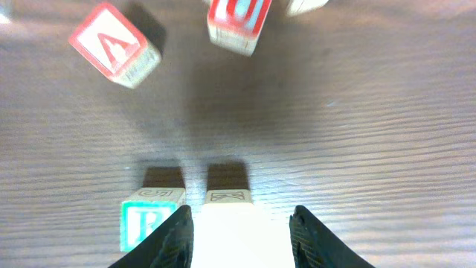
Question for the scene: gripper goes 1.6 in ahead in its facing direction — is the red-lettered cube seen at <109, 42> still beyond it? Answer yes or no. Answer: yes
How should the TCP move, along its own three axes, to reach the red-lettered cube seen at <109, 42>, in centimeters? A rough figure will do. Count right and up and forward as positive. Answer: (-7, 6, 7)
